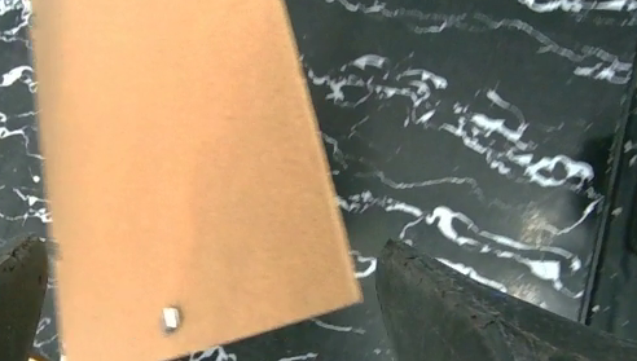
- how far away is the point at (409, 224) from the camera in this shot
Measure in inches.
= 17.6
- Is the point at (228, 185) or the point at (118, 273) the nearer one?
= point at (228, 185)
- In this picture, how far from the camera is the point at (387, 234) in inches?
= 17.5
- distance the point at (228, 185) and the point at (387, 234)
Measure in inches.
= 11.0
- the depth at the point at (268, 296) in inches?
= 6.4
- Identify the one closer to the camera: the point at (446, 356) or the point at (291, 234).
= point at (446, 356)
